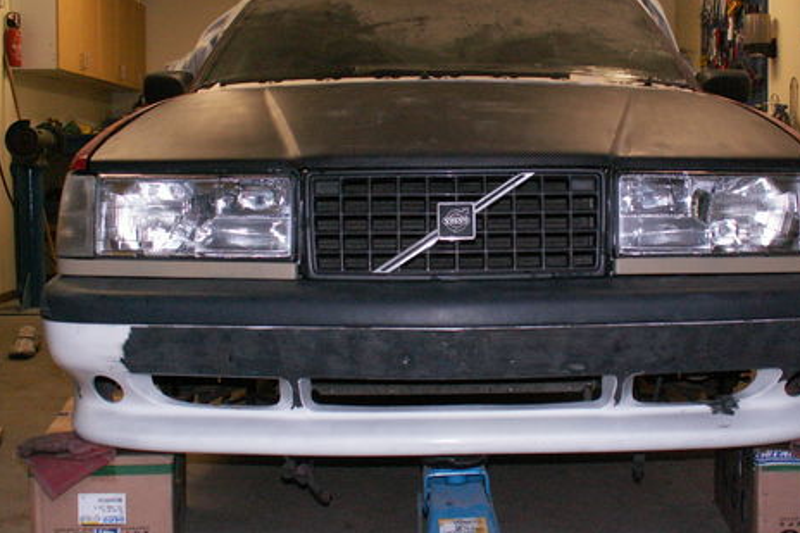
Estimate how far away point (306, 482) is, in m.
2.450
